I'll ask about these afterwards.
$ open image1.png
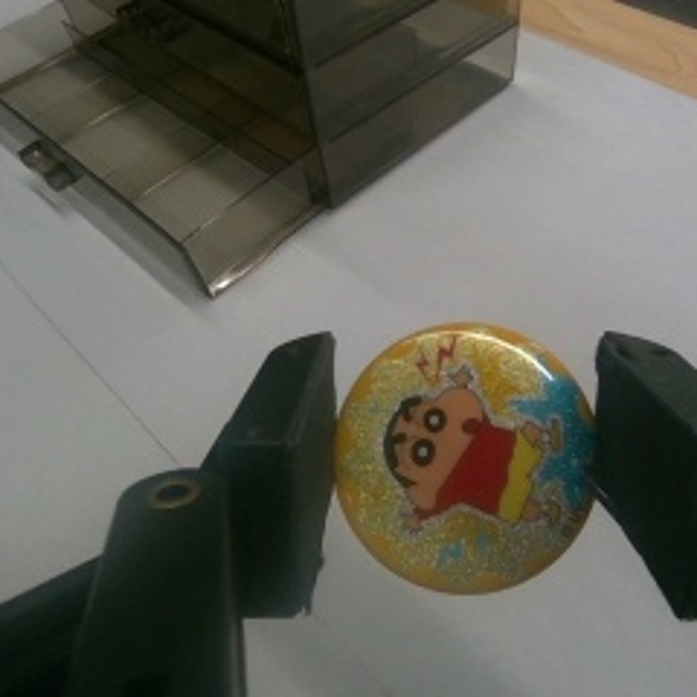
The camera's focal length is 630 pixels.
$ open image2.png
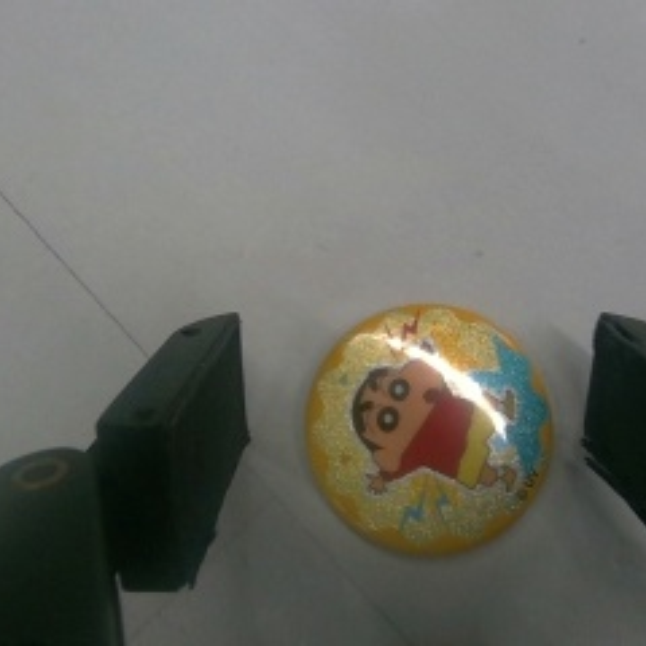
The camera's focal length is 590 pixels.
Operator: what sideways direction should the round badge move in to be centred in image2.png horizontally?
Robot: Left
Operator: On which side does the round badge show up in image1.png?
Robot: Right
